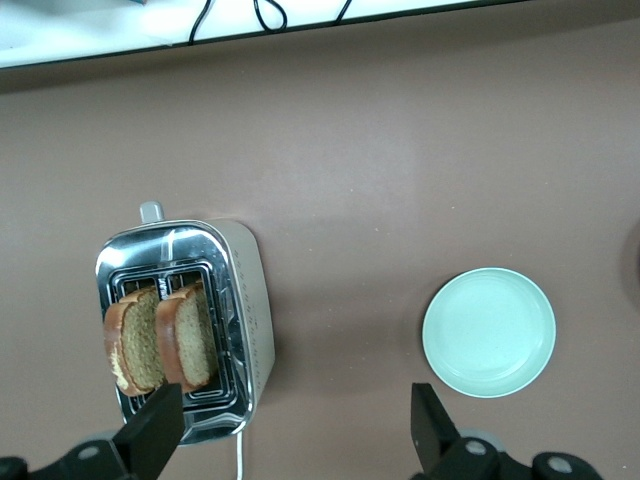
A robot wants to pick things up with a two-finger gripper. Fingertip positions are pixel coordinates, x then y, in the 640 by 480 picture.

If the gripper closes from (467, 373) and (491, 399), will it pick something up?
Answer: No

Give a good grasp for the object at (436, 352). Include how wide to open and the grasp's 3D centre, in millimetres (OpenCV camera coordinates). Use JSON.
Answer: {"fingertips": [[475, 403], [483, 369]], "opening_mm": 57, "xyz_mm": [242, 220, 598]}

